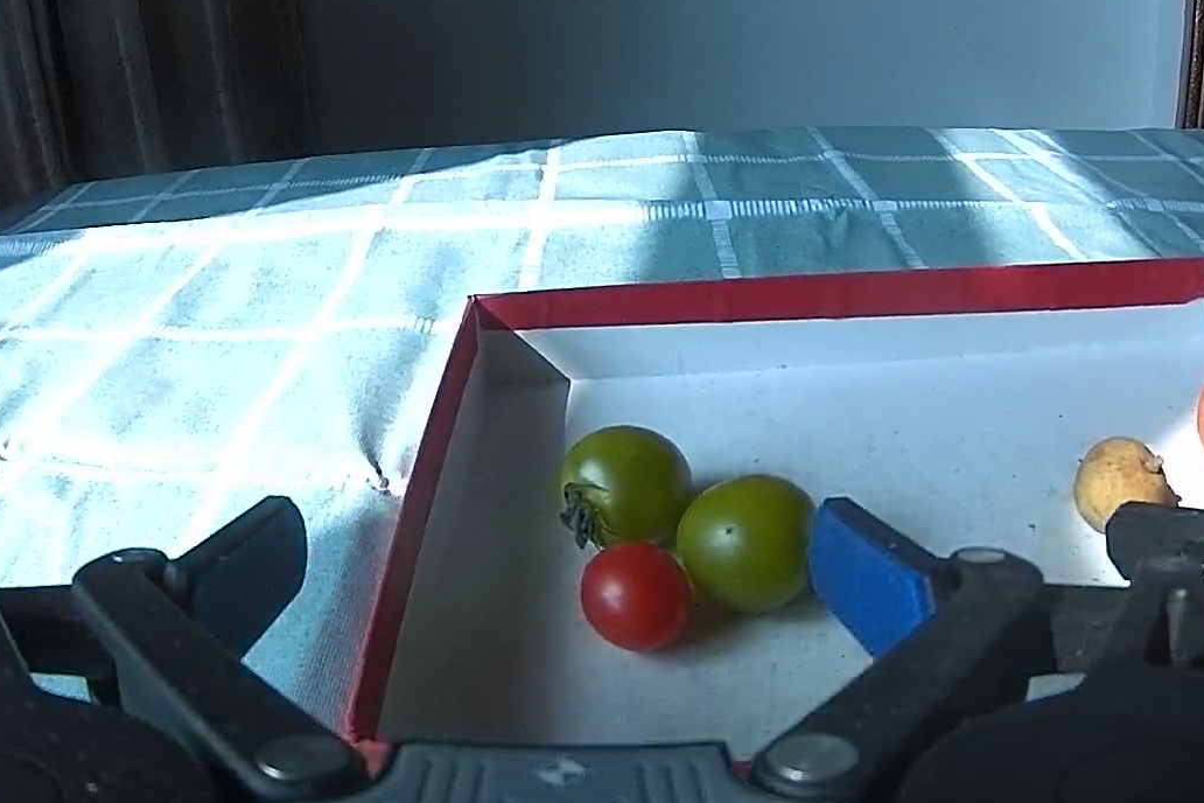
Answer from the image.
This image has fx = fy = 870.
the small red tomato at pixel (638, 596) span across: 25 millimeters
sensor-to-green tomato at pixel (742, 538) distance: 192 millimeters
